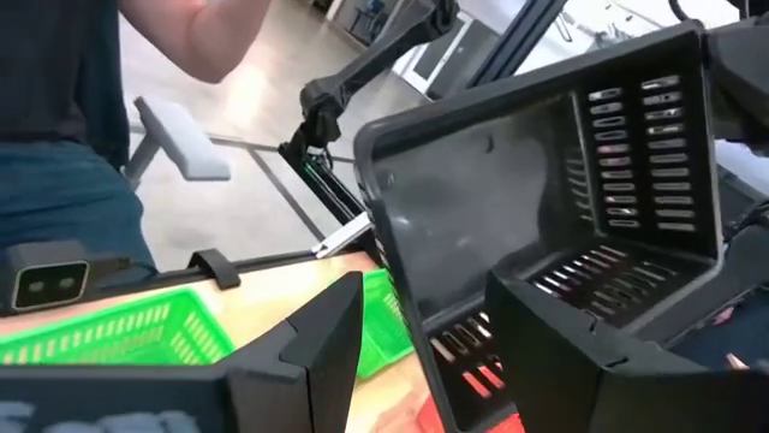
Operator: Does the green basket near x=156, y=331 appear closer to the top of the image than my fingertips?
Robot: No.
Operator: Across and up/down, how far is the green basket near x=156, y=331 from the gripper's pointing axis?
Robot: Move 216 mm left and 159 mm down.
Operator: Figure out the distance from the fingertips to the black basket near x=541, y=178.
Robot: 124 mm in a straight line.
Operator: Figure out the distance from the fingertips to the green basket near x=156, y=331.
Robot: 330 mm in a straight line.
